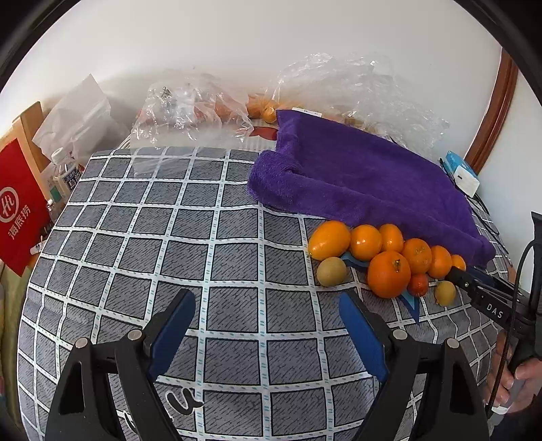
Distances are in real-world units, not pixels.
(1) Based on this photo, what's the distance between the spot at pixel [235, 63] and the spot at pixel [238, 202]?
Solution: The distance is about 355 mm.
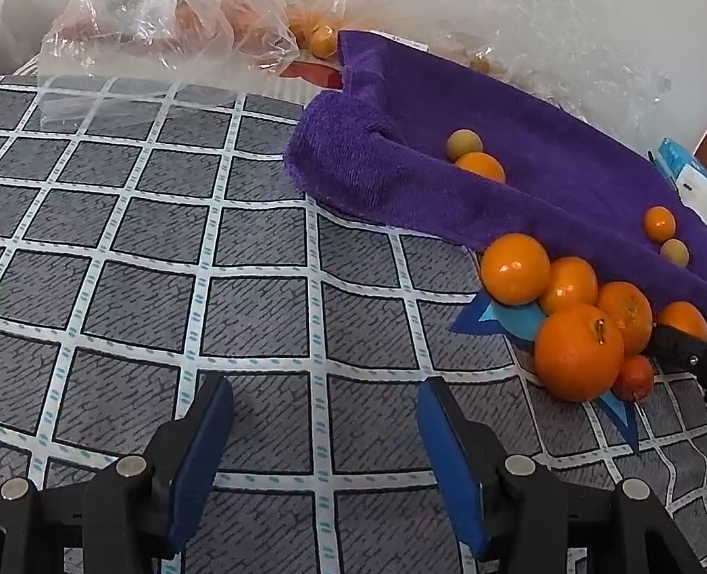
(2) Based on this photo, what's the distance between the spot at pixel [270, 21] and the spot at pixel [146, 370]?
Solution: The distance is about 256 mm.
